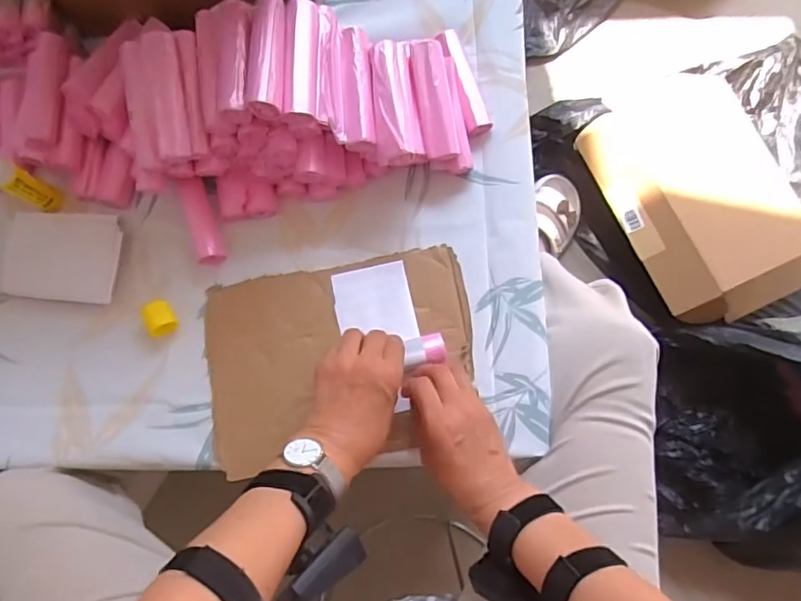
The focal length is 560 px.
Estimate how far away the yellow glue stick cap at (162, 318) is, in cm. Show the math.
Edge pixels: (151, 301), (166, 334)
Actual span ≈ 3.8 cm
Apparent span = sqrt((166 - 151)^2 + (334 - 301)^2) = 36 px
Depth = focal length * actual span / apparent span = 560 * 3.8 / 36 = 59.1 cm
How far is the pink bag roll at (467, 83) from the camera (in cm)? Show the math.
Edge pixels: (446, 30), (481, 133)
Actual span ≈ 12.0 cm
Apparent span = sqrt((481 - 446)^2 + (133 - 30)^2) = 109 px
Depth = focal length * actual span / apparent span = 560 * 12.0 / 109 = 61.7 cm
